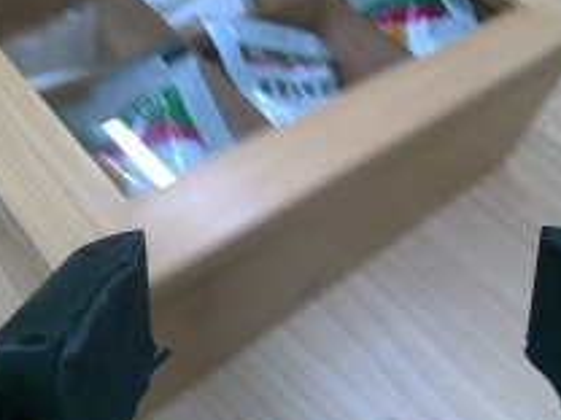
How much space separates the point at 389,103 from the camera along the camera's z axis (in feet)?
0.606

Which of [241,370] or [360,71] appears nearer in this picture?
[241,370]

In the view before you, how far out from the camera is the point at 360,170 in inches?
6.78

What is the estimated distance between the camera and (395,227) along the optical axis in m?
0.245

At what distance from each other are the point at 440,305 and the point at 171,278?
143 mm

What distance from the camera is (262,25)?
218 millimetres

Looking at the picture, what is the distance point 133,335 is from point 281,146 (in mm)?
89

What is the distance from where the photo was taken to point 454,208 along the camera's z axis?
0.915 ft

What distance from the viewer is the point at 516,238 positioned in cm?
27.3

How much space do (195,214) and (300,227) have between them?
37mm

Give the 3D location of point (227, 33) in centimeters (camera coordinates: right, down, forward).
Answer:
(-1.8, -6.0, 20.2)

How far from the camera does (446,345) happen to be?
23.3 centimetres

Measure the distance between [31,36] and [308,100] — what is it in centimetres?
10.9

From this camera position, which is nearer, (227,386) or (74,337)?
(74,337)

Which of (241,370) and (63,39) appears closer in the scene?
(241,370)

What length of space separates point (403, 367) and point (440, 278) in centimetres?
4.7

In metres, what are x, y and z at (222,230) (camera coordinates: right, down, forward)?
(-0.014, 0.005, 0.146)

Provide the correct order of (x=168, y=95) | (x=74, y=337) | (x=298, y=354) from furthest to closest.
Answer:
(x=298, y=354)
(x=168, y=95)
(x=74, y=337)

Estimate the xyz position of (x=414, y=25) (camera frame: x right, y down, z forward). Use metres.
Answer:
(0.059, -0.082, 0.260)

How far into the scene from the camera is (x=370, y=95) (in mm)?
185

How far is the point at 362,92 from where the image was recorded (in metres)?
0.185

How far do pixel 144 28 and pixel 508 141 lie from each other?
0.565 feet

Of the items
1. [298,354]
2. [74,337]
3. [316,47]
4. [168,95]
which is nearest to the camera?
[74,337]
